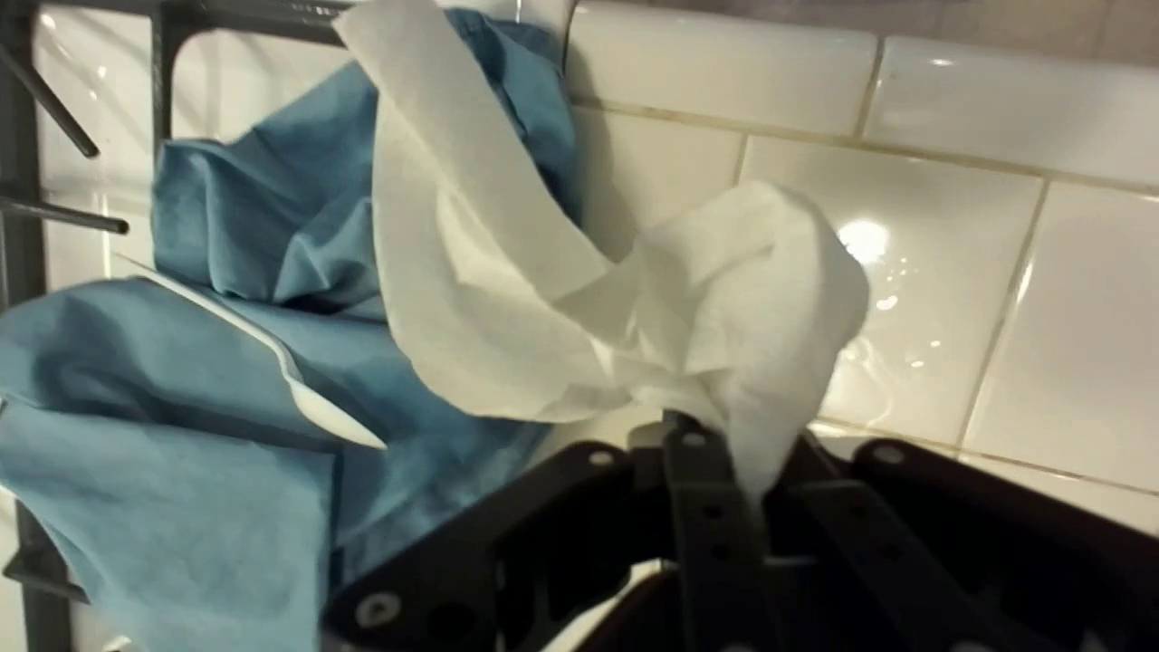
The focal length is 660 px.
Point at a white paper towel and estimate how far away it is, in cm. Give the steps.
Location: (702, 329)
Opposite edges: (375, 166), (818, 407)
Apparent span = √((818 - 375)² + (407 - 166)²) = 504 px
Actual span ≈ 11.3 cm
Distance from the camera = focal length × actual span / apparent span = 660 × 11.3 / 504 = 14.8 cm
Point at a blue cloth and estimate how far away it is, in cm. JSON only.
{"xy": [215, 512], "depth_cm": 25.6}
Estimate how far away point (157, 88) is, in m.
0.311
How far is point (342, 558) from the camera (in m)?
0.280
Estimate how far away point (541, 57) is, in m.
0.267
